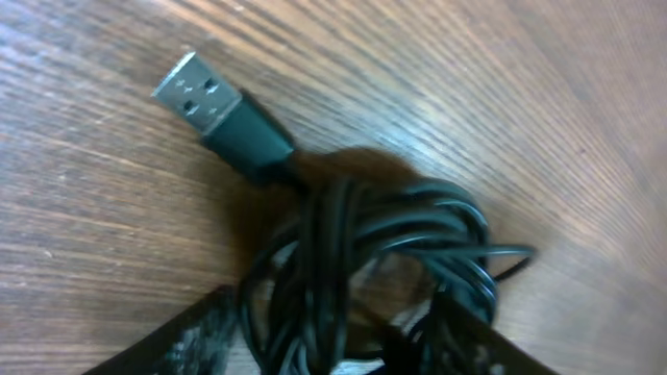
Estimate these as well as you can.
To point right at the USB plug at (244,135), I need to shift 2.0 centimeters left and 4.9 centimeters up.
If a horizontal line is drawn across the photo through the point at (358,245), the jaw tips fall below it.
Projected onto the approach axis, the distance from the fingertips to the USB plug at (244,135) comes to 0.5 centimeters.
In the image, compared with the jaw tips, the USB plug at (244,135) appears higher.
